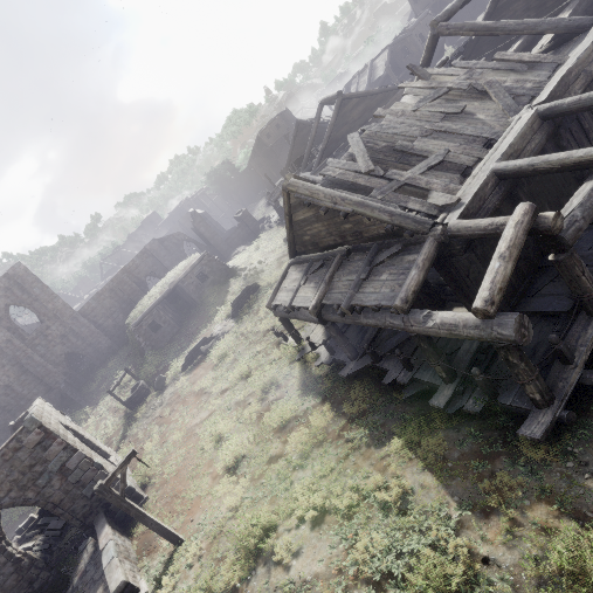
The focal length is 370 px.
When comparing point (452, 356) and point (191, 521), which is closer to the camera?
point (452, 356)

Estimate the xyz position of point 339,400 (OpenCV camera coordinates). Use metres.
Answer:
(1.50, 3.75, 13.34)

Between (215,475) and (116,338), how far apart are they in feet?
79.6

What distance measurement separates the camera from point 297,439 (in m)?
12.6

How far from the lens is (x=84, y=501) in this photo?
13665mm

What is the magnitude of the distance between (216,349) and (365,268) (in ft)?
46.3

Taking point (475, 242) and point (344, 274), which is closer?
point (475, 242)

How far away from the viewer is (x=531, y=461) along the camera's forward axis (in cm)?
772

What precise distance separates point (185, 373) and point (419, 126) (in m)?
18.3

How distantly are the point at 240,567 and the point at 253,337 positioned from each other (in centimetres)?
1361

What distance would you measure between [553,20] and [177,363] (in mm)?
23646

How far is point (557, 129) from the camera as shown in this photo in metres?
11.3

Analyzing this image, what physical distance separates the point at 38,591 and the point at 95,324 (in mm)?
23570

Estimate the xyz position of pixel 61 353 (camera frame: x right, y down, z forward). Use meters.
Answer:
(-20.51, 5.00, 30.89)

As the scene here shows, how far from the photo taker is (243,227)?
41.9 m

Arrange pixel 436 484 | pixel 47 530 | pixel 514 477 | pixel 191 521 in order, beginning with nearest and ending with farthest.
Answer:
pixel 514 477 → pixel 436 484 → pixel 191 521 → pixel 47 530

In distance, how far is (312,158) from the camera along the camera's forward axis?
104 ft

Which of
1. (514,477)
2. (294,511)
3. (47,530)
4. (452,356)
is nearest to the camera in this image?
(514,477)

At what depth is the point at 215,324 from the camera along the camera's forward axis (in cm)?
2593

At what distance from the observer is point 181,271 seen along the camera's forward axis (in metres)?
29.6

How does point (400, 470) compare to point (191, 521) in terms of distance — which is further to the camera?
point (191, 521)

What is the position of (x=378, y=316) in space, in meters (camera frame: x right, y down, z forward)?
(2.26, 0.58, 10.70)

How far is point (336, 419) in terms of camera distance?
1252cm
